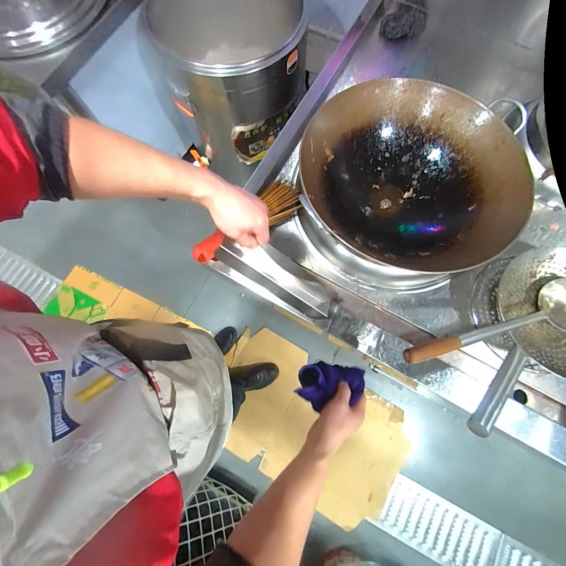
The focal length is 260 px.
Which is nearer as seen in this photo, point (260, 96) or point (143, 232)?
point (260, 96)

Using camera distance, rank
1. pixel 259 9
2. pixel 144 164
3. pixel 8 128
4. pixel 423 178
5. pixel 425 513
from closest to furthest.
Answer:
pixel 8 128 < pixel 144 164 < pixel 423 178 < pixel 259 9 < pixel 425 513

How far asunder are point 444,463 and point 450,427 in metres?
0.175

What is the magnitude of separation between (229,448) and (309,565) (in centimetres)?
60.4

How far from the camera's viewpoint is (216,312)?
140.8cm

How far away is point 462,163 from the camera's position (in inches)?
26.31

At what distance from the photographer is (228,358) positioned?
54.05 inches

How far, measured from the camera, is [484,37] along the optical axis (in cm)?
94.3

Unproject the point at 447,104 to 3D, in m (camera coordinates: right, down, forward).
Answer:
(0.407, -0.440, 0.647)

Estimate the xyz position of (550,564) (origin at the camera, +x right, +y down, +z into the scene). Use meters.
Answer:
(1.212, 1.273, 1.184)

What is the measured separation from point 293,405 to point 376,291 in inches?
36.16

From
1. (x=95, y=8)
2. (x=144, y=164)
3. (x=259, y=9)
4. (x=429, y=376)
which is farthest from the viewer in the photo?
(x=259, y=9)

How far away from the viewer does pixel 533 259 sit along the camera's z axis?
0.633 m

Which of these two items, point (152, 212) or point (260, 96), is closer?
point (260, 96)

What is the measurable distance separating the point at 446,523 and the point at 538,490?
0.445m

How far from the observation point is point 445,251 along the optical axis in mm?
586

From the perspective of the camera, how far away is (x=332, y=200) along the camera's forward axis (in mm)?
659

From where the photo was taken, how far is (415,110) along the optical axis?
0.670m

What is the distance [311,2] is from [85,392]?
1.435m

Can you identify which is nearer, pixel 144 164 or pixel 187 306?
pixel 144 164

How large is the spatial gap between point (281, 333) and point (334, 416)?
3.171 feet

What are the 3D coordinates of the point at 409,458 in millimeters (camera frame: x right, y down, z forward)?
(617, 860, 1280)

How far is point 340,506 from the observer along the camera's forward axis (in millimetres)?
1240
